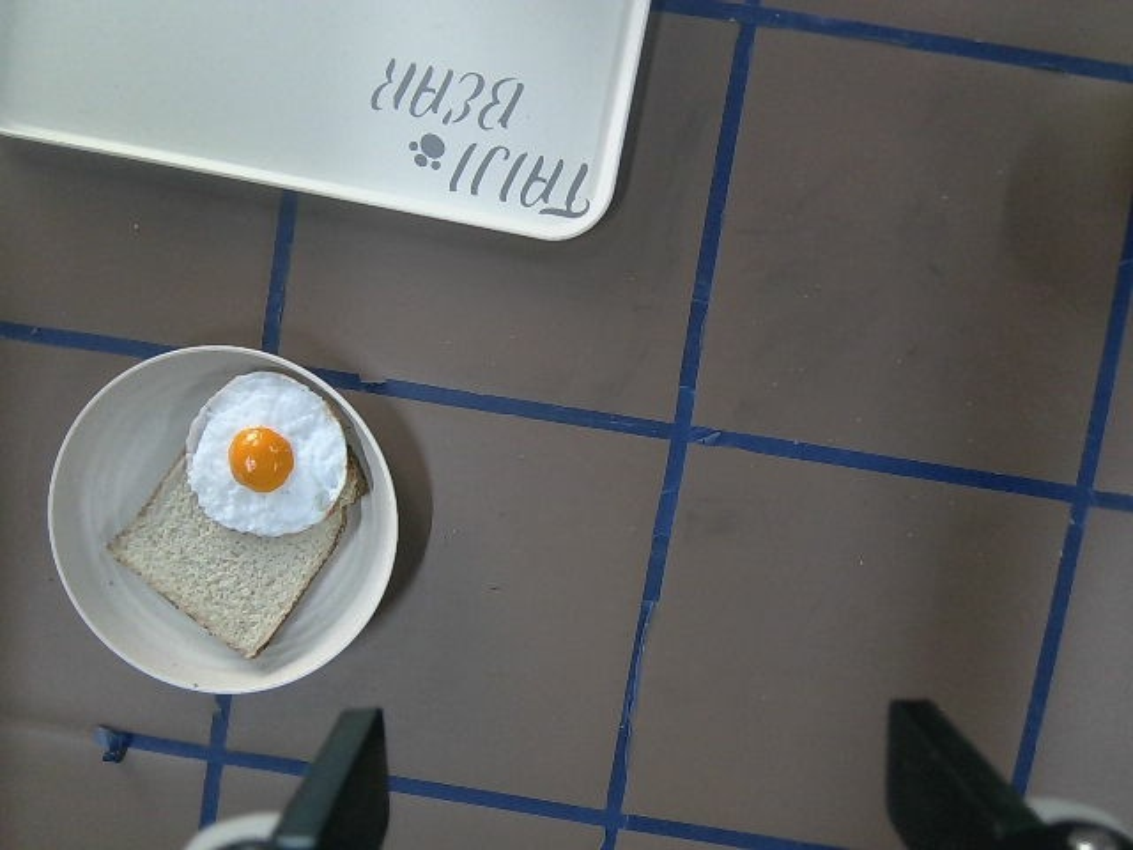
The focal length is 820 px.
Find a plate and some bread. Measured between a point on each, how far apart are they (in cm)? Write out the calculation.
Plate: at (124, 441), depth ≈ 47.7 cm
Bread: at (238, 583), depth ≈ 47.6 cm
Offset across the image ≈ 10.5 cm
Depth offset = 47.7 - 47.6 = 0.1 cm
Distance = √(offset across the image² + depth offset²) = √(10.5² + 0.1²) = 10.5 cm
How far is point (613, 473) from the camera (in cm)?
48.6
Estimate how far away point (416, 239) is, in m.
0.478
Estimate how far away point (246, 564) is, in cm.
47.5
